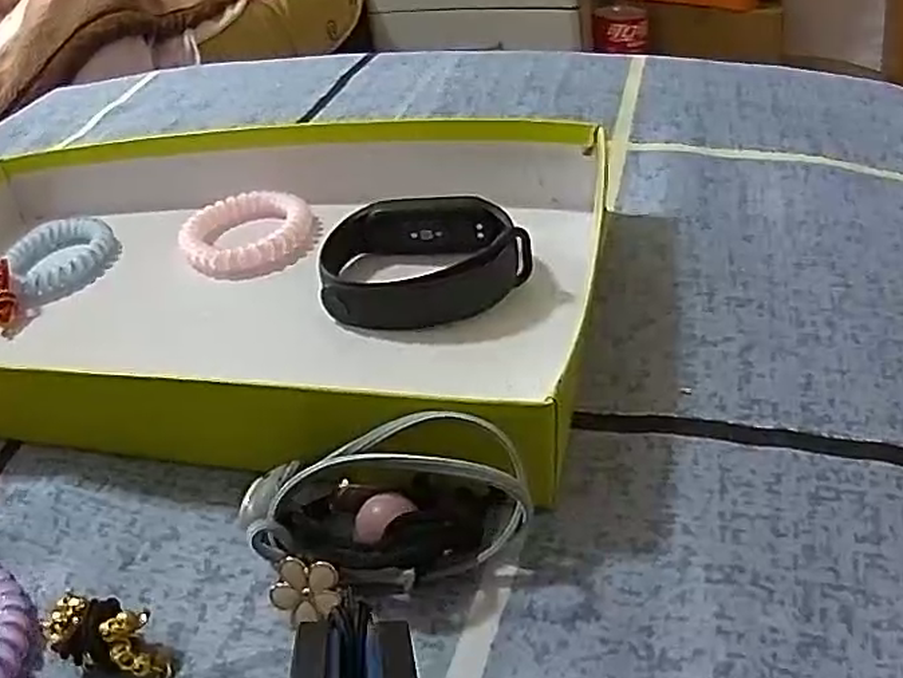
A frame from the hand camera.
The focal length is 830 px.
What gripper opening do I need for the black wristband?
A) 1 in
B) 3 in
Answer: B)
Compute the depth of the box near (121, 391) in camera coordinates.
A) 8 in
B) 2 in
C) 5 in
D) 3 in
Answer: A)
